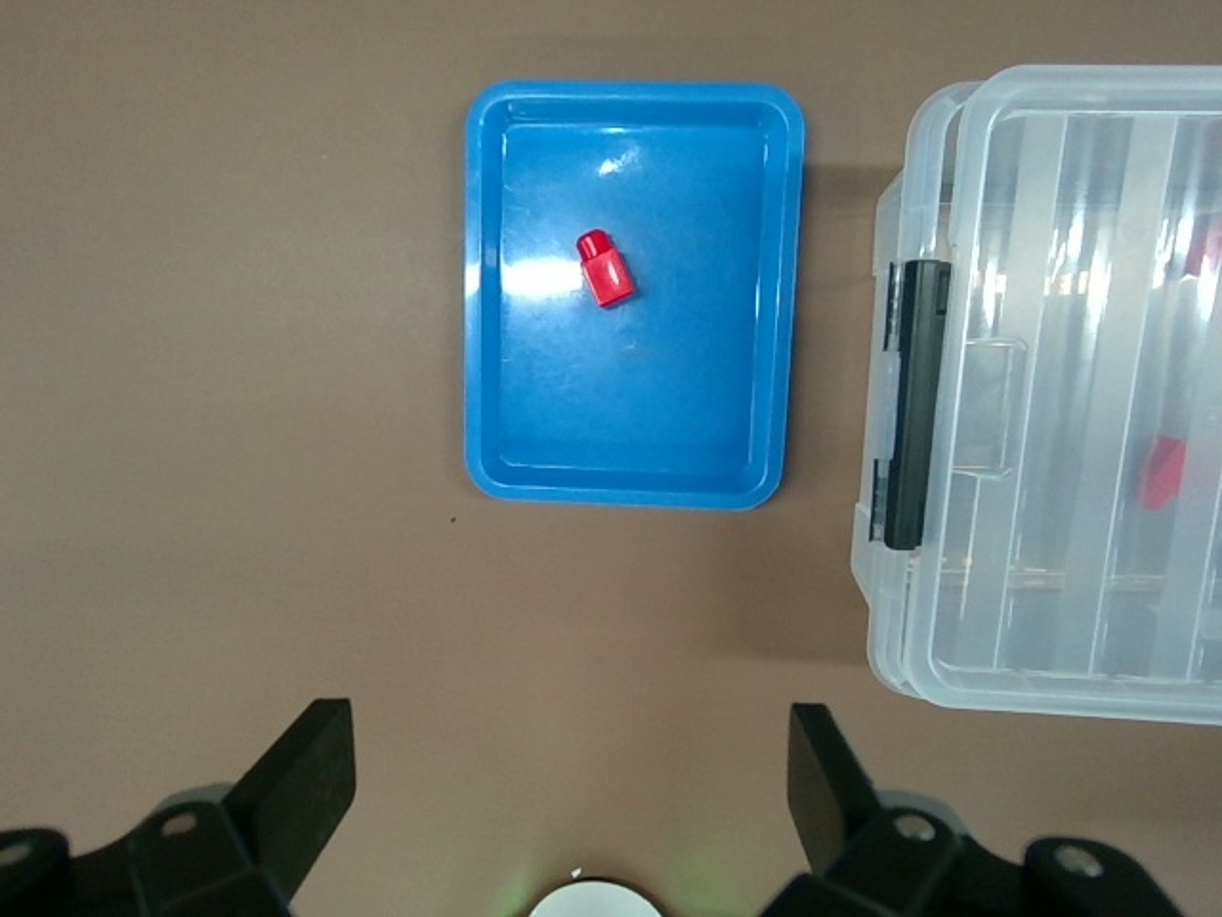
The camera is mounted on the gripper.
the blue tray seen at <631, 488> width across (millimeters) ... 263
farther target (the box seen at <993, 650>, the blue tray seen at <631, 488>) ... blue tray
